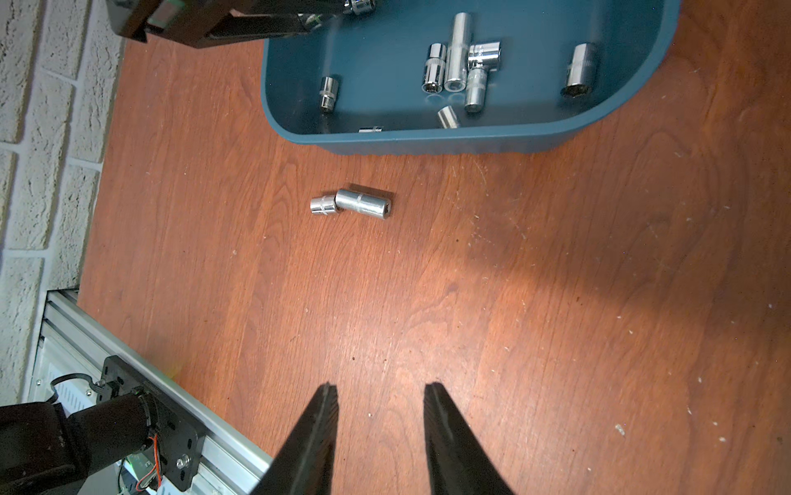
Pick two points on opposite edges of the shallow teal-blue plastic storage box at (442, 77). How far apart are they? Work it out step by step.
Physical span ≈ 23.8 cm
Edge pixels: (261, 77), (649, 77)
Apparent span = 649 − 261 = 388 px
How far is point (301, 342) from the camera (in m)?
0.268
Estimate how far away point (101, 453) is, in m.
0.285
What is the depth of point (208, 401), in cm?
31.3
